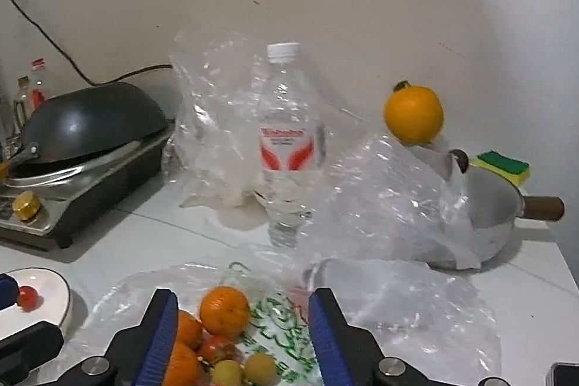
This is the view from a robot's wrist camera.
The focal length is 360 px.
Question: If you measured from the camera, would the small yellow fruit at (259,368) or the orange at (223,309) be closer?
Answer: The small yellow fruit.

Question: How wide is the orange at (223,309) where the fingers would close on it? Answer in millimetres. No need to be exact.
Answer: Approximately 42 mm.

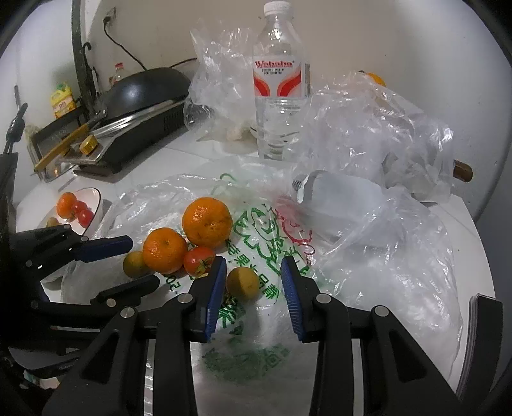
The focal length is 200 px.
Question: If you measured from the camera, would the plastic bag at (360,129) or the orange at (207,223) be closer?
Answer: The plastic bag.

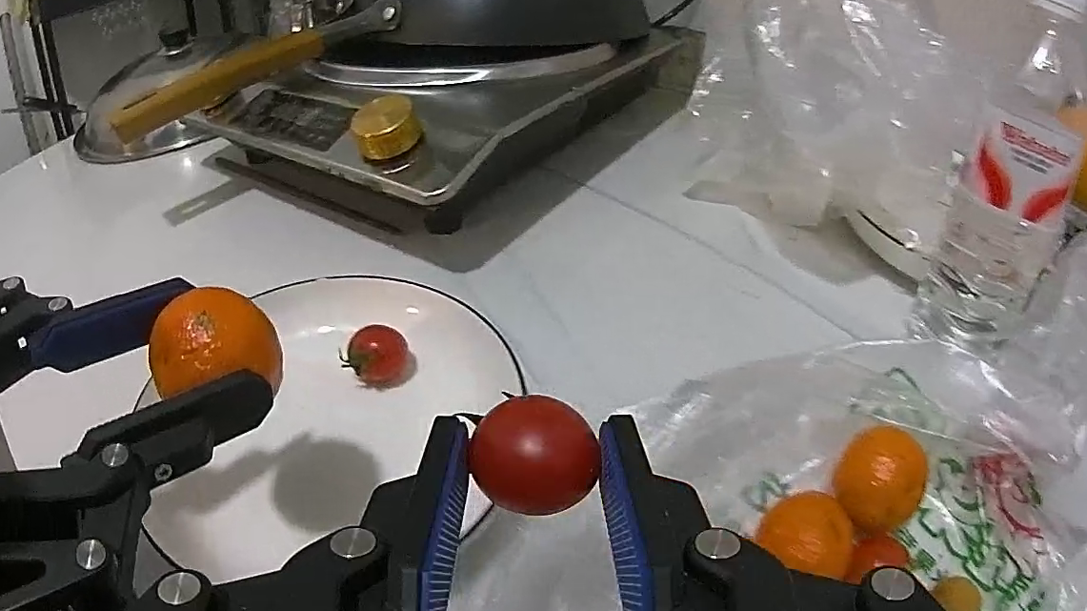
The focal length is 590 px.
Question: If you measured from the camera, would the small red tomato at (378,353) or the orange at (209,331) be closer?
Answer: The orange.

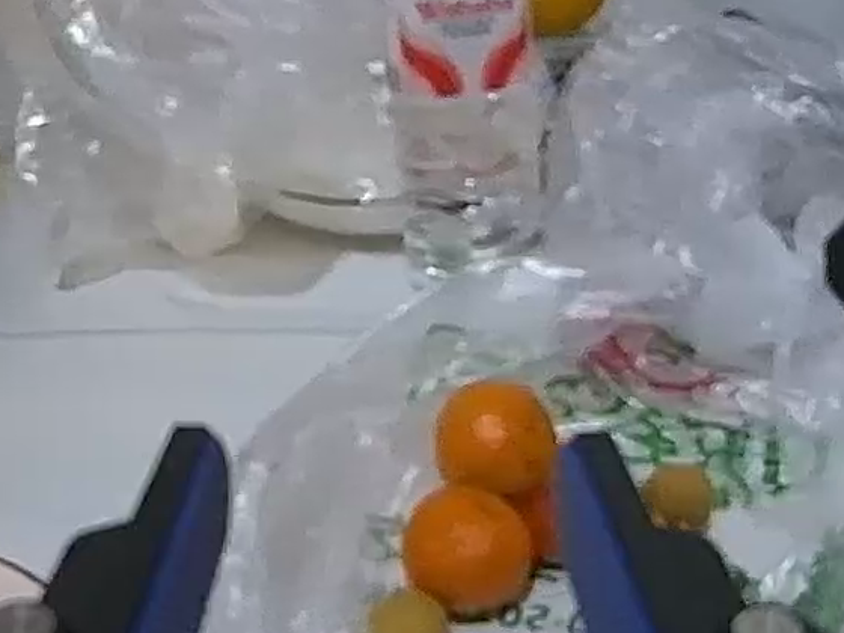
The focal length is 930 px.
Question: If you measured from the camera, would the orange at (469,546) or the plastic bag at (210,77) be closer?
Answer: The orange.

